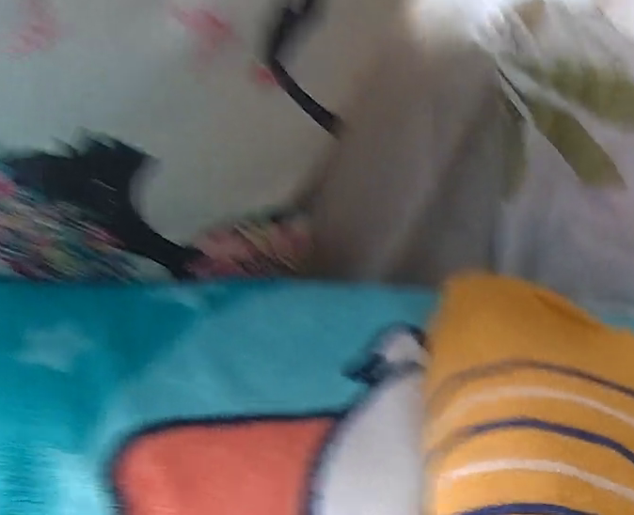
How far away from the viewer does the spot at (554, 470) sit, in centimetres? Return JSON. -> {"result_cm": 18.0}
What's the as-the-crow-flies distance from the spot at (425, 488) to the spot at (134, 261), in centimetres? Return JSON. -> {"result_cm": 24.9}
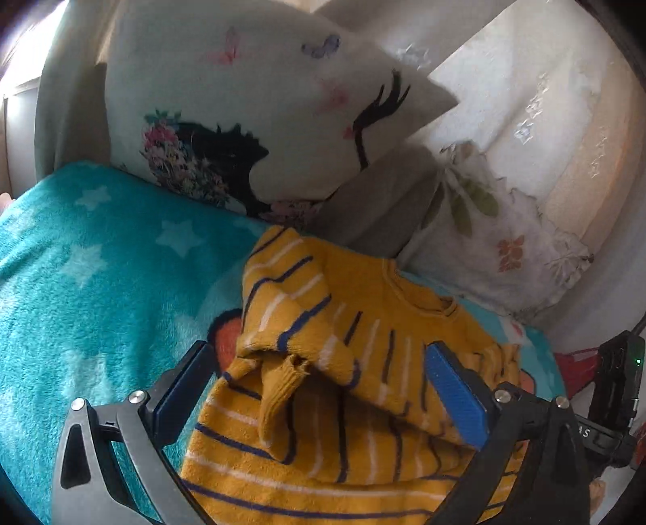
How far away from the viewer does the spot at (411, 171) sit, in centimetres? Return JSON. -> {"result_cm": 31.2}
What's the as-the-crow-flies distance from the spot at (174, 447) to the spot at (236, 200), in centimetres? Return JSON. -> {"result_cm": 25.6}
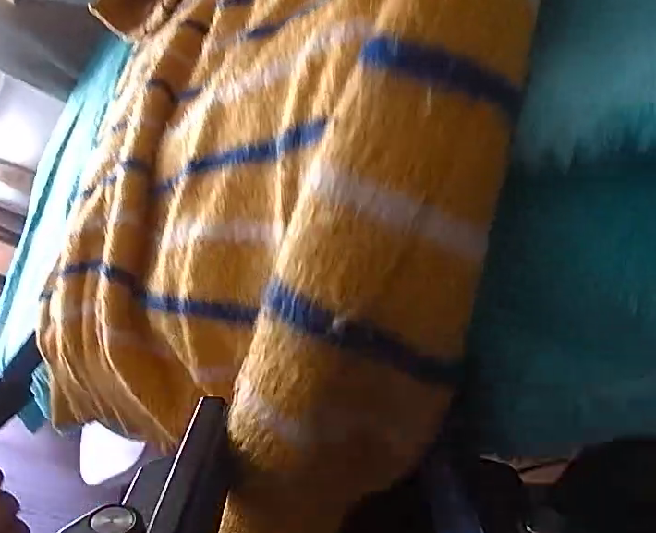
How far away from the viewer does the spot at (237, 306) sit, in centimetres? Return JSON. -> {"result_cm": 13.2}
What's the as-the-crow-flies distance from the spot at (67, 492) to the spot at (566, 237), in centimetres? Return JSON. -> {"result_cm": 188.4}
